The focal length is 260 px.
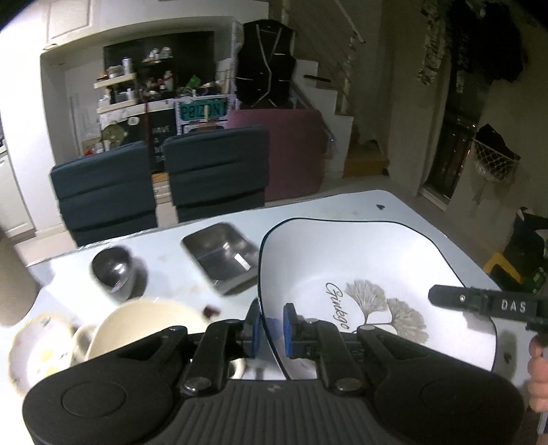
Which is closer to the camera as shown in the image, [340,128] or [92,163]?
[92,163]

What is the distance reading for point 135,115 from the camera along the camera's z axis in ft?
5.113

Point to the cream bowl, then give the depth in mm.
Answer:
(136, 329), 322 mm

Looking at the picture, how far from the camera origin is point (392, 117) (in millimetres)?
2390

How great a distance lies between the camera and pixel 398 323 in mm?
194

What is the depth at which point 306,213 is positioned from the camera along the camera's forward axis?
590mm

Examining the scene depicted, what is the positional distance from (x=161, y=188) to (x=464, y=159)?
2785 millimetres

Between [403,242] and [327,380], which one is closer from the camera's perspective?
[327,380]

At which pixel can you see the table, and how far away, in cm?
(394, 208), 63.4 cm

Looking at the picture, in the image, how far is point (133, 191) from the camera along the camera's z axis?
2.619 ft

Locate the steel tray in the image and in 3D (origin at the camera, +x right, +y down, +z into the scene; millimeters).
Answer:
(220,256), at (-96, 8, 467)

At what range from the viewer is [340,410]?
2.11 inches

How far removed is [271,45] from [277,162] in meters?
0.957

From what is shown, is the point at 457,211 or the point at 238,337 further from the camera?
the point at 457,211

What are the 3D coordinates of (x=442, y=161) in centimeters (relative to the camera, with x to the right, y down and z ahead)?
(176.8, -95.4, 213.4)

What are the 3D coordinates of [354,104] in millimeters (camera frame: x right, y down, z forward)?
(815, -1481, 2176)

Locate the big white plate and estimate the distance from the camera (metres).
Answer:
(359, 273), 0.216 metres

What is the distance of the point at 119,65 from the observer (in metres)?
1.306

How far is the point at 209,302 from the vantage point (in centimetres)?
38.6

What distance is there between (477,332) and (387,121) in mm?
3043

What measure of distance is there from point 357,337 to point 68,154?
8.406 ft
